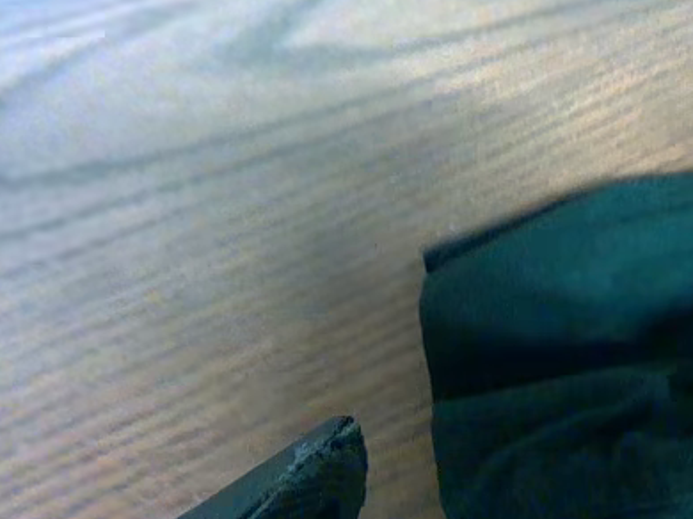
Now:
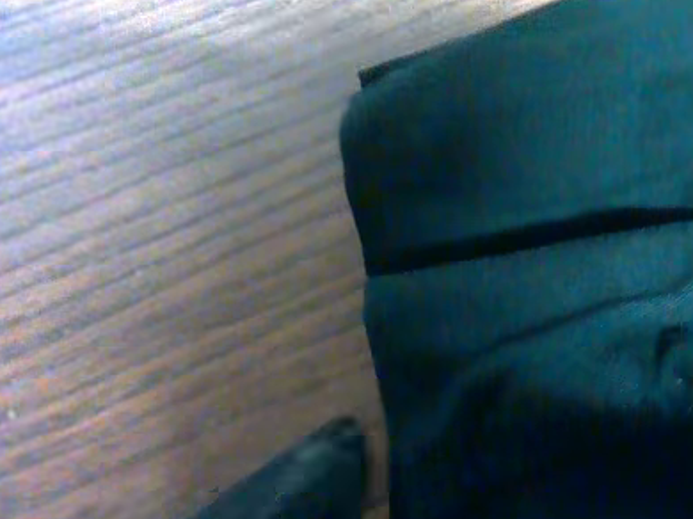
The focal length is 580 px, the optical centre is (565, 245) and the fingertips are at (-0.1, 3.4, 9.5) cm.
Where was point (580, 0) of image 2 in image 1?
[574, 210]
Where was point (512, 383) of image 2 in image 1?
[519, 468]
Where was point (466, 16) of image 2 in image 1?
[497, 201]
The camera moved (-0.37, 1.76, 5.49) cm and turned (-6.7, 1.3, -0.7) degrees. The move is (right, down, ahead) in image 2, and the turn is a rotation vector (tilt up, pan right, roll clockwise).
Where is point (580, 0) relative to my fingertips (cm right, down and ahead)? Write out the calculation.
Match in image 1: (574, 210)
Lens distortion: small
Without the rotation = (574, 210) rotated by (6.7, -1.3, 0.7) degrees = (562, 141)
Parallax in y = 141 - 0 = 141 px
Pixels from centre = 141 - 245 = -104 px
Depth = (focal length * move down - pixels from centre * move ahead) / parallax = (580 * 1.76 - (-104) * 5.49) / 141 = (1020.8 - (-570.96)) / 141 = 1591.76 / 141 = 11.3 cm
Right of the camera = (x - centre x) * depth / focal length = (580 - 565) * 11.3 / 580 = 0.3 cm
Down from the camera = (y - centre y) * depth / focal length = (0 - 245) * 11.3 / 580 = -4.8 cm
From the fingertips = (right, down, depth) - fingertips = (0.3, -4.8, 11.3) - (-0.1, 3.4, 9.5) = (0.4, -8.2, 1.8) cm
Between the fingers? no
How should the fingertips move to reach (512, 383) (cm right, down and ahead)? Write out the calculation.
Match in image 1: (519, 468)
Lens distortion: too large to triangulate
Depth ~ 9.3 cm
Right of the camera = (x - centre x) * depth / focal length = (512 - 565) * 9.3 / 580 = -0.8 cm
Down from the camera = (y - centre y) * depth / focal length = (383 - 245) * 9.3 / 580 = 2.2 cm
From the fingertips = (right, down, depth) - fingertips = (-0.8, 2.2, 9.3) - (-0.1, 3.4, 9.5) = (-0.7, -1.2, -0.2) cm
Between the fingers? maybe
